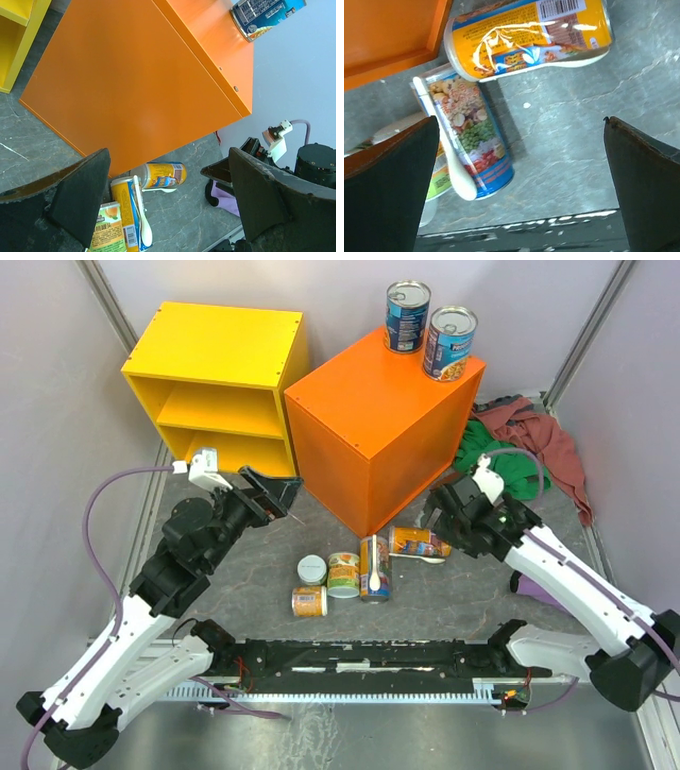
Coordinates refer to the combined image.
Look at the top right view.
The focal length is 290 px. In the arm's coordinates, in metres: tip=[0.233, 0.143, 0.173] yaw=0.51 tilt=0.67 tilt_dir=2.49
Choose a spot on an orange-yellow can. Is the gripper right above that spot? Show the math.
Orange-yellow can: at (527, 35)
Spot straight below the gripper: (568, 69)
Offset right in the picture ≈ -0.026 m
Offset up in the picture ≈ 0.039 m
Picture right, in the arm's axes = (cos(yaw), sin(yaw)) = (cos(0.51), sin(0.51)) = (0.873, 0.488)
Picture up, in the arm's axes = (-sin(yaw), cos(yaw)) = (-0.488, 0.873)
Move = offset right · picture right + offset up · picture up = -0.026 · (0.873, 0.488) + 0.039 · (-0.488, 0.873) = (-0.042, 0.021) m
Goal = tip + move = (0.233, 0.143) + (-0.042, 0.021) = (0.191, 0.164) m
Distance to move = √((-0.042)² + 0.021²) = 0.047 m
Lined up (within 0.02 m)? 0.047 ≥ 0.02, so no
